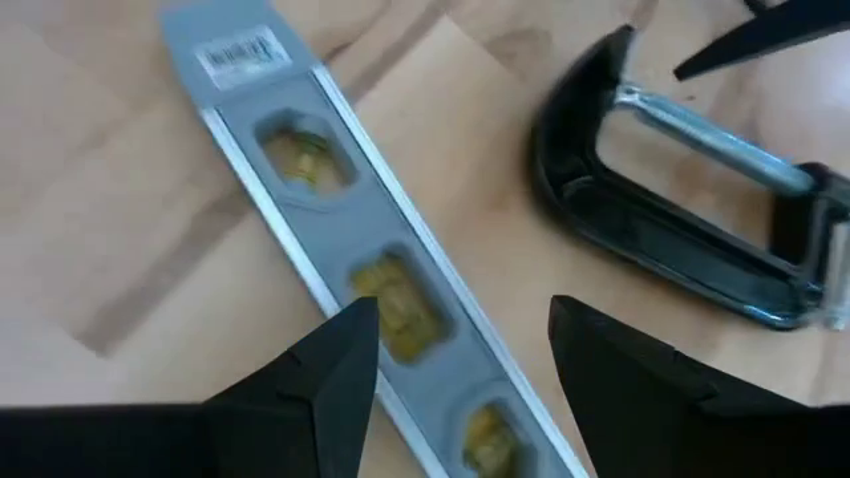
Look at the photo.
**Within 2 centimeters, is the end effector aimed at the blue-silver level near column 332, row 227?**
no

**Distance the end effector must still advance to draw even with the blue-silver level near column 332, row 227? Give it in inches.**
It's 0.9 inches.

